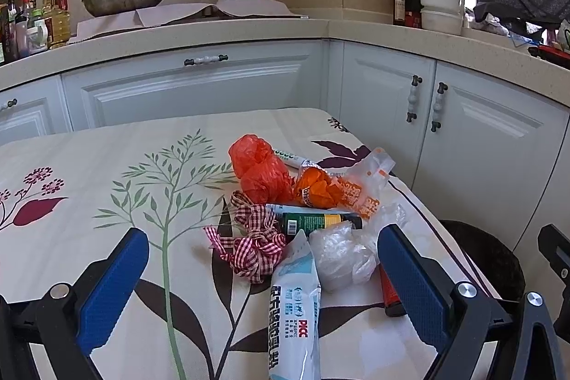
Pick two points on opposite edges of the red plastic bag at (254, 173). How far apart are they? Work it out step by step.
Real size: about 5.1 cm
Edges: (238, 181), (282, 160)
Apparent size = sqrt((282 - 238)^2 + (181 - 160)^2) = 49 px
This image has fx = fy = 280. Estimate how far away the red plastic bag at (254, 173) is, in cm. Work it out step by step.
Distance from the camera = focal length * real size / apparent size = 280 * 5.1 / 49 = 29.1 cm
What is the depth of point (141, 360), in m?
0.133
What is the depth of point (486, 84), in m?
0.432
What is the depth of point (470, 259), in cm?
19.1
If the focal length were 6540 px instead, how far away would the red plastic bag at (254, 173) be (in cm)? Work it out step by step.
Distance from the camera = focal length * real size / apparent size = 6540 * 5.1 / 49 = 680.7 cm
